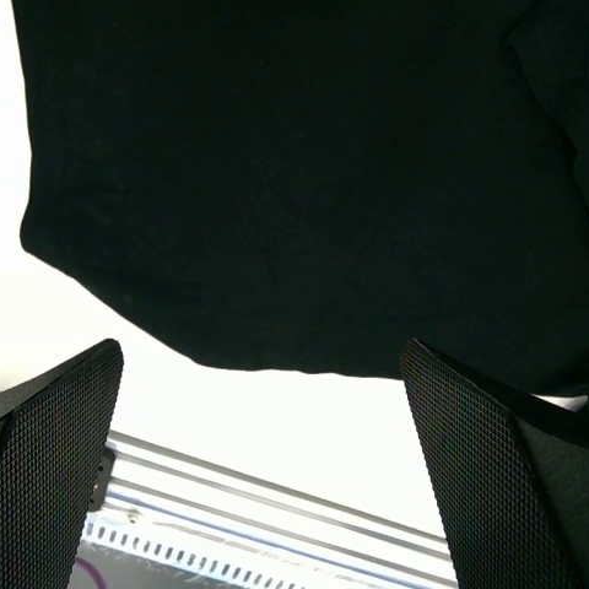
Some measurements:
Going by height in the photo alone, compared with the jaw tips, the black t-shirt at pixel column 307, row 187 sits higher.
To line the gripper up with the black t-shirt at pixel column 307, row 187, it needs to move 2.8cm right.
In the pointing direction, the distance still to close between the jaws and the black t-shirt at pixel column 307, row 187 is 16.6cm.
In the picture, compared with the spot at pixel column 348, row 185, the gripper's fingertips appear lower.
